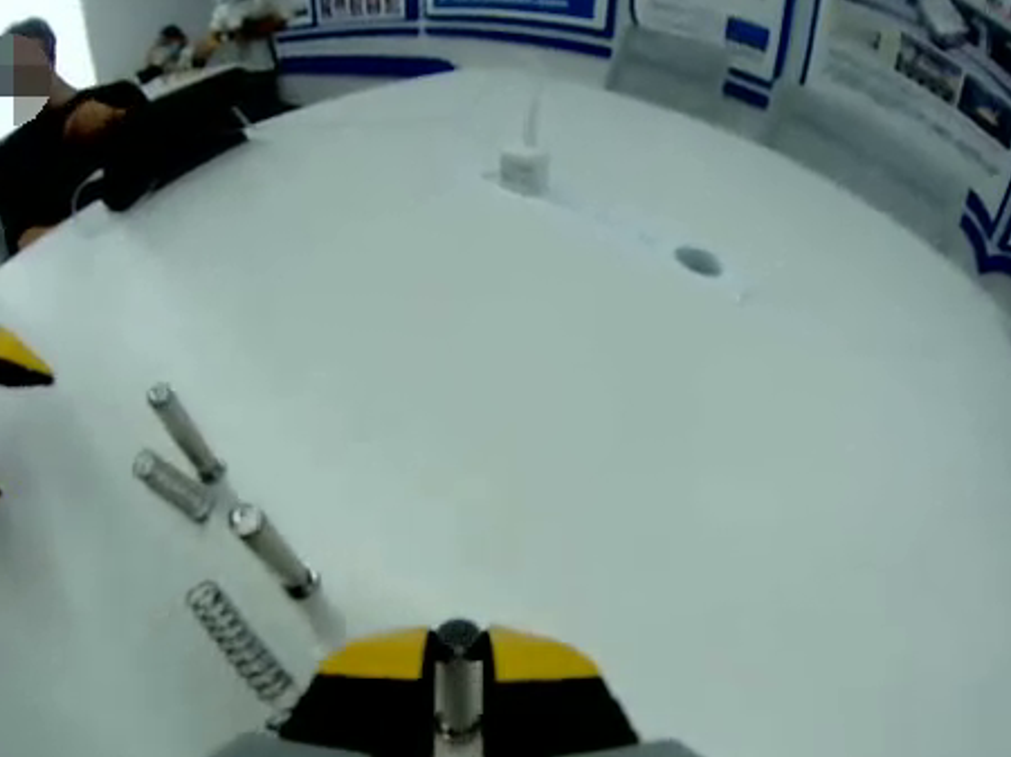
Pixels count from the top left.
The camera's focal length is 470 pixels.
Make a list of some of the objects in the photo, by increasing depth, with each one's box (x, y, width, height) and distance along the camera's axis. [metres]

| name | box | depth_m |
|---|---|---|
| metal spring | [186, 582, 108, 123] | 0.155 |
| black laptop | [99, 70, 148, 141] | 0.456 |
| gray chair | [604, 27, 178, 115] | 1.286 |

